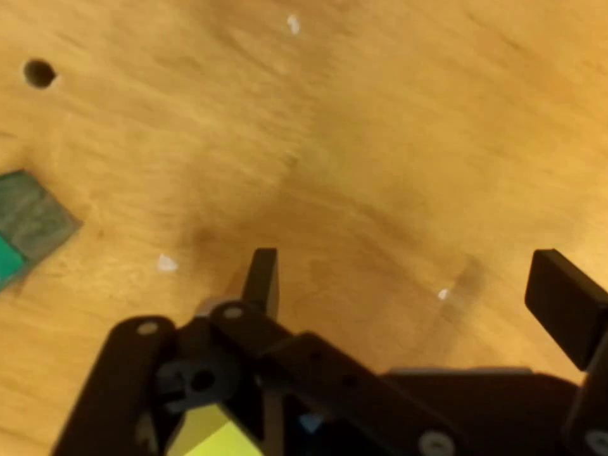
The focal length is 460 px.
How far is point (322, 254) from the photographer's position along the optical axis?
184 mm

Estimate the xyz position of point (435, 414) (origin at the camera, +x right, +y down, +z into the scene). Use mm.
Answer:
(21, 30, 74)

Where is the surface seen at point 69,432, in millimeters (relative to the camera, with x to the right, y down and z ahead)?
(-39, 34, 79)

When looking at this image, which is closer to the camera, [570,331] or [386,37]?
[570,331]

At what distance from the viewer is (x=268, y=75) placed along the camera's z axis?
0.168 metres

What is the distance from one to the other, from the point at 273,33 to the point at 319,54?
0.057 feet

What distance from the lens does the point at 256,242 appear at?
181 millimetres

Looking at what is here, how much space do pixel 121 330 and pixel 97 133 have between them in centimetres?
9.0

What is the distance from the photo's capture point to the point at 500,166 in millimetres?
182

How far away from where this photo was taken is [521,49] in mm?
173

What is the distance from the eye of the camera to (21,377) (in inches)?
7.31

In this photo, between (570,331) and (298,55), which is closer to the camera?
(570,331)

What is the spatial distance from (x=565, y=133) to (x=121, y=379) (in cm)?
17.9

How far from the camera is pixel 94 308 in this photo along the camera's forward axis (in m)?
0.182

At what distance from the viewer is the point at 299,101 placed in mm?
171

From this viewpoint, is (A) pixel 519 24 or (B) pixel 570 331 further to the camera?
(A) pixel 519 24

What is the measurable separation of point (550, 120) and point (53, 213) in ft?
0.617

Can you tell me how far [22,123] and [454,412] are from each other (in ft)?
0.541

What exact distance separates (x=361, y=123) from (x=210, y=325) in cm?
9.9

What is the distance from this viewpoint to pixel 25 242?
0.472 feet

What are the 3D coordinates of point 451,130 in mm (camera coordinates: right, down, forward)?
(57, -38, 177)
